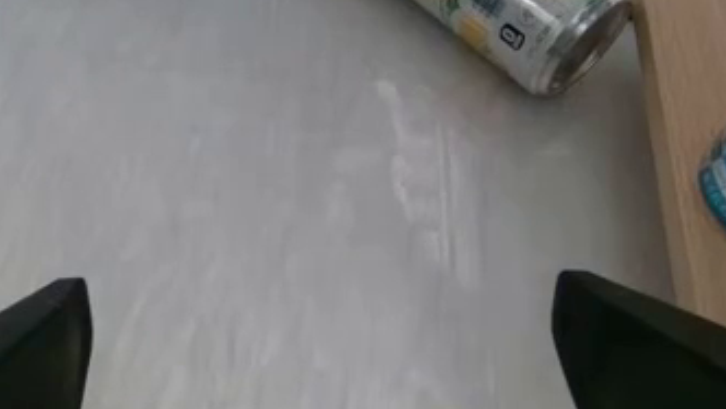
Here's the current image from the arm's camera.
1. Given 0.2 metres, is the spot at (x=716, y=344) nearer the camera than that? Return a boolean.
True
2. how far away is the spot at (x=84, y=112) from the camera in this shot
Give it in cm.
31 centimetres.
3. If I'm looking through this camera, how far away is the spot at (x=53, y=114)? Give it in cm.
Somewhere near 30 centimetres.
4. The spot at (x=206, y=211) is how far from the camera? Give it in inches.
The spot at (x=206, y=211) sits about 11 inches away.
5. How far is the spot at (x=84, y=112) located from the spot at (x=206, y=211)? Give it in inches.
The distance is about 3 inches.
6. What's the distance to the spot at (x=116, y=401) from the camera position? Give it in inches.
Estimated at 10 inches.
